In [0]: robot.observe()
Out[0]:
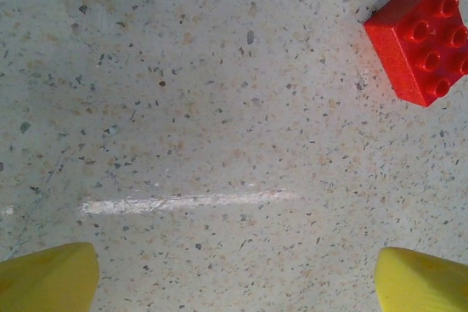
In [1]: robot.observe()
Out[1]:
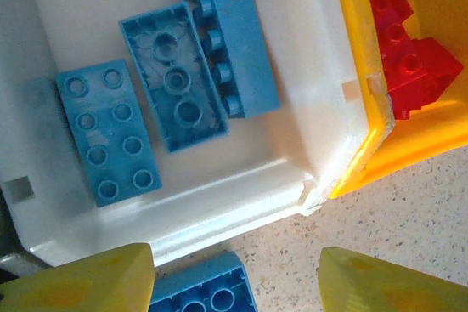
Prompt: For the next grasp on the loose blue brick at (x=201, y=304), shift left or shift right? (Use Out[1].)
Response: Left.

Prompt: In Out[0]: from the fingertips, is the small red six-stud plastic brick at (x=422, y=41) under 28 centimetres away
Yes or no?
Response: Yes.

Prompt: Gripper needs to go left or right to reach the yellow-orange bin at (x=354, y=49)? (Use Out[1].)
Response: Right.

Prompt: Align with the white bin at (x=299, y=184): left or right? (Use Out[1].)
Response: Right.

